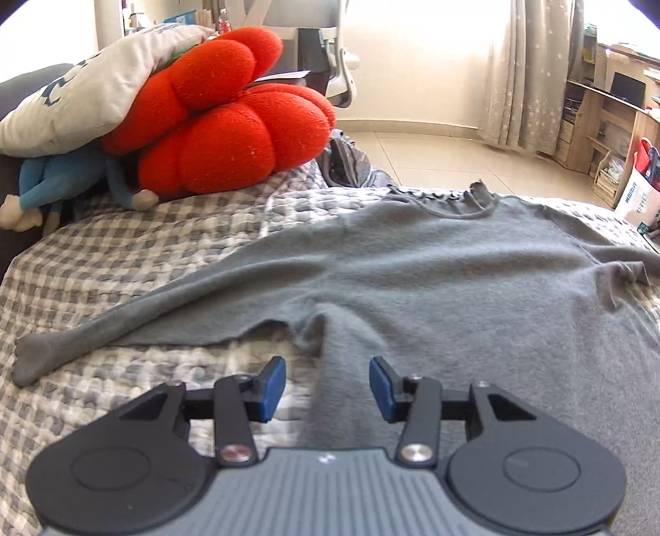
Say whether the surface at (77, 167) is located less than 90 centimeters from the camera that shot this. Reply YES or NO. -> YES
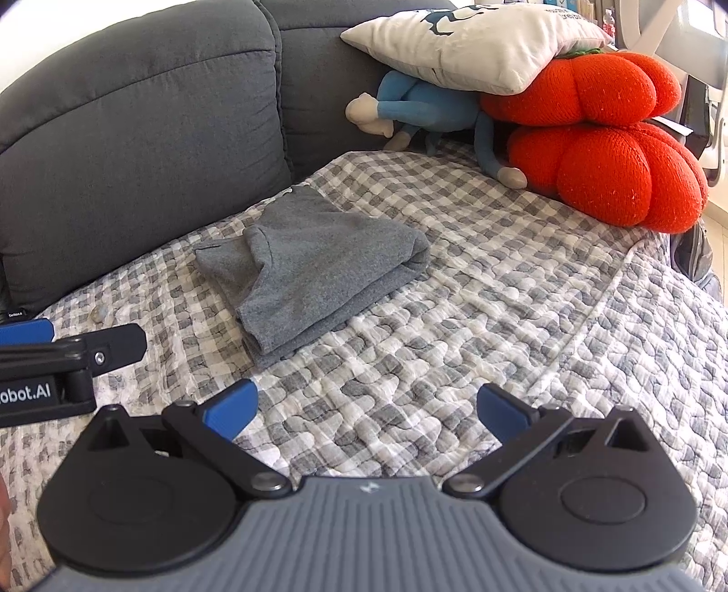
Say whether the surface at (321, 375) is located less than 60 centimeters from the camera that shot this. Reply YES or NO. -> YES
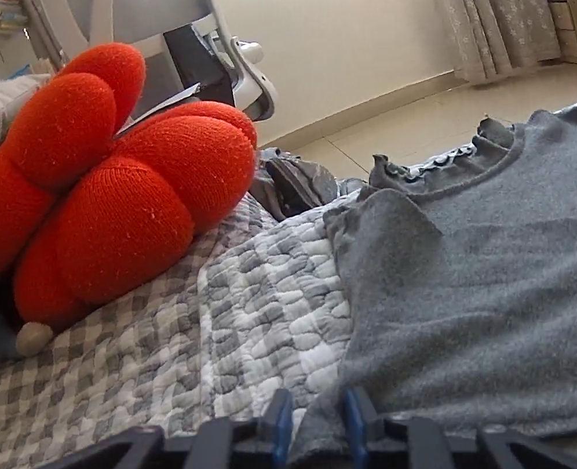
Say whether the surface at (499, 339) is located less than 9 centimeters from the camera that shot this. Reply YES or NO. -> NO
